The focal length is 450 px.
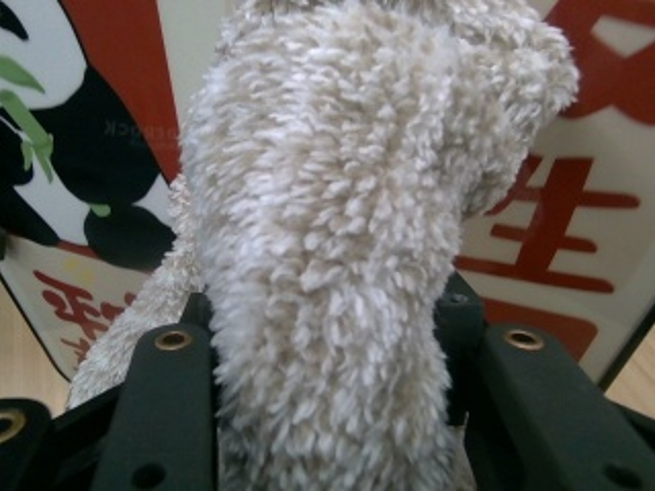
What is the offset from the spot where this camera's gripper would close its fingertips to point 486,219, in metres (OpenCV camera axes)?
(0.049, -0.014, 0.025)

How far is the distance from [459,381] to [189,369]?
1.86 inches

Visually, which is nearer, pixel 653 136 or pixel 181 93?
pixel 653 136

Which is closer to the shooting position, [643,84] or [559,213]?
[643,84]

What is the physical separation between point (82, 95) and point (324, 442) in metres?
0.144

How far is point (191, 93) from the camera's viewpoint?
13.5 cm

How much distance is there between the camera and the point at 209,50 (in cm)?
12.5

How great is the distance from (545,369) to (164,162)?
13.4 cm

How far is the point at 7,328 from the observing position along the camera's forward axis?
0.357 metres

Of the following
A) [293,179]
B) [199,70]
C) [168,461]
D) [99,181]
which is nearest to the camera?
[168,461]

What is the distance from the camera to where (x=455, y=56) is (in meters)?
0.077

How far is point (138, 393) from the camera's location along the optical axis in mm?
60

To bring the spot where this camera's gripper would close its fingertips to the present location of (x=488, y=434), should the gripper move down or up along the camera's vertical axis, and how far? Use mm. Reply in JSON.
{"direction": "down", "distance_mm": 24}

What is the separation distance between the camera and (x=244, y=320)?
68mm

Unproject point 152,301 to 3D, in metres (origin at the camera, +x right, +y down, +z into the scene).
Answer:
(-0.044, 0.014, 0.108)

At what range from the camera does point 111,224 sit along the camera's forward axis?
0.185 meters

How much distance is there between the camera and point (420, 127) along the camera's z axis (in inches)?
2.90

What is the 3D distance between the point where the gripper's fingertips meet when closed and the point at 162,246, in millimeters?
98

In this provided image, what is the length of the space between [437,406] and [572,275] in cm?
9.0

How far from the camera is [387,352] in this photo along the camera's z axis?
6.7 cm

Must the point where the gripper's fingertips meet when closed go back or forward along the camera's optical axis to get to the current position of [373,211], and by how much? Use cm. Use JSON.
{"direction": "back", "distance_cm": 4.2}

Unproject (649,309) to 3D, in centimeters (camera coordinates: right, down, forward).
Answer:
(9.3, 1.9, 13.8)

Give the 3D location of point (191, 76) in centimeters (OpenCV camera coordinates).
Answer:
(-4.1, -5.1, 13.1)

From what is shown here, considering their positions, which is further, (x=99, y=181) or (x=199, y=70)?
(x=99, y=181)

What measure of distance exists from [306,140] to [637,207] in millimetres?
98

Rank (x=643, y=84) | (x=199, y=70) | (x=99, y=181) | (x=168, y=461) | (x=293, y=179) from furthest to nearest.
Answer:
(x=99, y=181) > (x=199, y=70) > (x=643, y=84) > (x=293, y=179) > (x=168, y=461)
